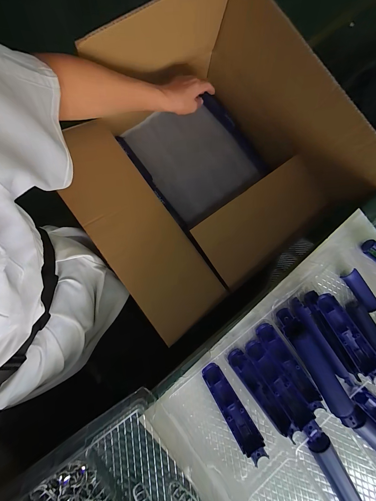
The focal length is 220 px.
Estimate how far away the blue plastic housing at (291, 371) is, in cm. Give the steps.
Endpoints: (259, 324), (320, 408)
True size ≈ 17.6 cm
Size in pixels = √((320 − 259)² + (408 − 324)²) = 104 px
Depth = focal length × true size / size in pixels = 220 × 17.6 / 104 = 37.2 cm
